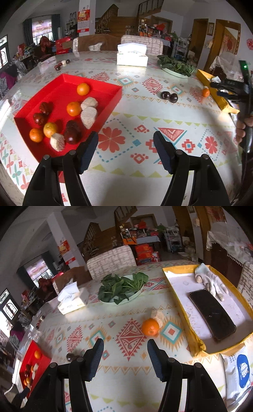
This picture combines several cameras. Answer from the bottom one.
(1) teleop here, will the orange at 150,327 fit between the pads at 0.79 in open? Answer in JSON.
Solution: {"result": false}
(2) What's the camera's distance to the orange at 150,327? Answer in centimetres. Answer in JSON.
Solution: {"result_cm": 18.2}
